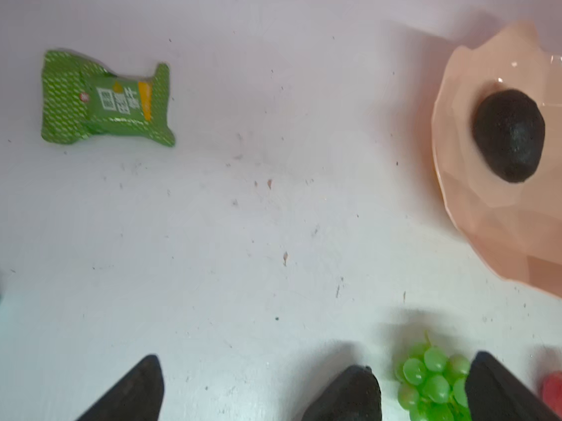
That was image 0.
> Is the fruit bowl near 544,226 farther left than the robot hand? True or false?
False.
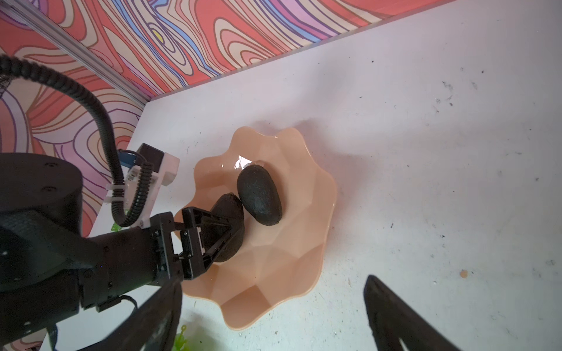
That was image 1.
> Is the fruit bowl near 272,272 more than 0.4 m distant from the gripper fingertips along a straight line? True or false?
False.
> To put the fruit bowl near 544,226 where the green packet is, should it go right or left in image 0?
left
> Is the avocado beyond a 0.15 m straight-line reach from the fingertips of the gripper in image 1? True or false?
True.
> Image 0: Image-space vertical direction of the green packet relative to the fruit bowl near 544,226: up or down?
up
